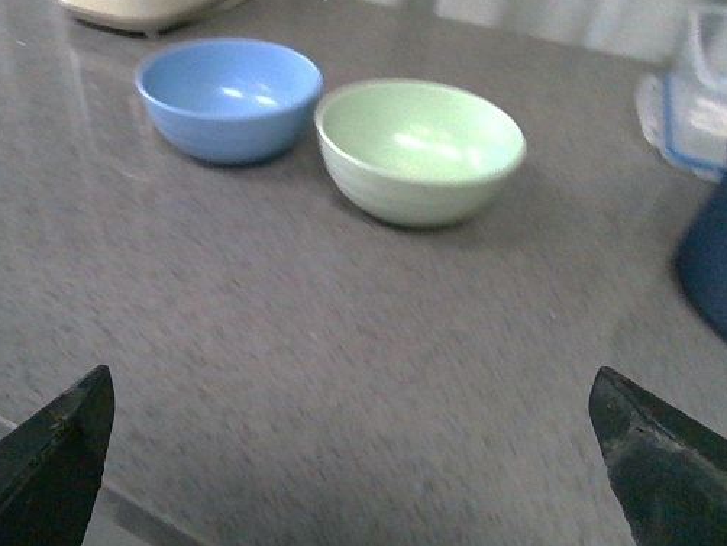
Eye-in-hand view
can u tell if the blue bowl located at (230,100) is left or right of gripper

Left, no doubt.

If I wanted my jaws lined up with the green bowl located at (420,152), how far would I slide sideways? Use centimetres.

8.6 cm to the right.

Determine the axial distance between the fingertips and the green bowl located at (420,152). Use centimetres.

33.9 cm from the fingertips.

What depth does the camera see the blue bowl located at (230,100) at? Use centimetres.

It's 47.8 cm away.

